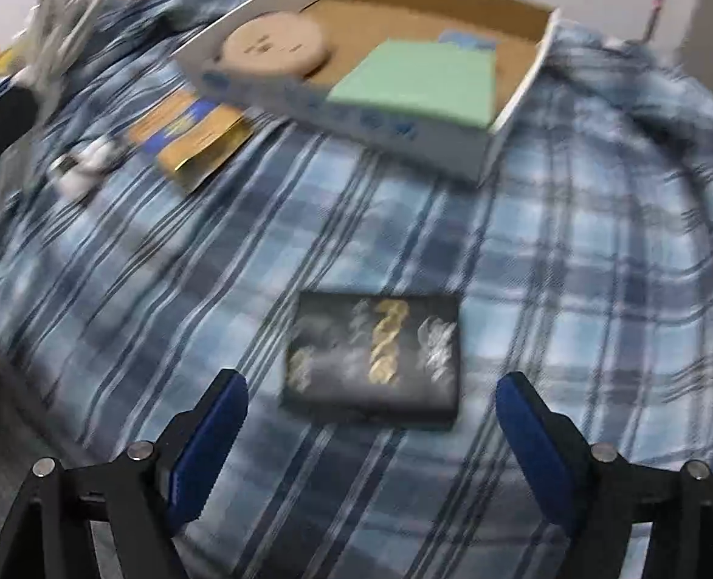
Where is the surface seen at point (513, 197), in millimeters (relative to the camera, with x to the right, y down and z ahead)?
(82, -47, 178)

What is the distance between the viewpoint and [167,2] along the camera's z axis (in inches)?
10.07

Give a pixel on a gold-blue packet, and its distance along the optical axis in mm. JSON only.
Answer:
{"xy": [186, 135], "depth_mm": 196}

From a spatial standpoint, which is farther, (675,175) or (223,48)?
(223,48)

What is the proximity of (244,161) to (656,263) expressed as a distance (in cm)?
24.1

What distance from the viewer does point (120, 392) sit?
0.499 ft

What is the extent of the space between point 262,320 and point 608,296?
0.529 ft

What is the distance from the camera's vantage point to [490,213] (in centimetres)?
17.5

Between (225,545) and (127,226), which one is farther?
(127,226)

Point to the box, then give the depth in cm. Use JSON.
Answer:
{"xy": [465, 154], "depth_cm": 16.4}

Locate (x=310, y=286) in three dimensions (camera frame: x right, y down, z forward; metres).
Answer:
(-0.020, -0.001, 0.166)

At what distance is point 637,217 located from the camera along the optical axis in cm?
16.5

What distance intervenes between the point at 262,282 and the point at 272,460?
0.263 ft

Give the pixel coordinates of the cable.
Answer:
[65, 20]

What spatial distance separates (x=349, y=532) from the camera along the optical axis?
4.74 inches

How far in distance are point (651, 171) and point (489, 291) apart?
0.508 feet

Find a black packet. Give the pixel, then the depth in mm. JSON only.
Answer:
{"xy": [375, 355], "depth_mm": 129}

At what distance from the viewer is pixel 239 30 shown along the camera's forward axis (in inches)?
9.21

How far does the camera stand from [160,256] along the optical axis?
0.182 meters

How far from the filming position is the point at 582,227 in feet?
0.543

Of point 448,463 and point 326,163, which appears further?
point 326,163
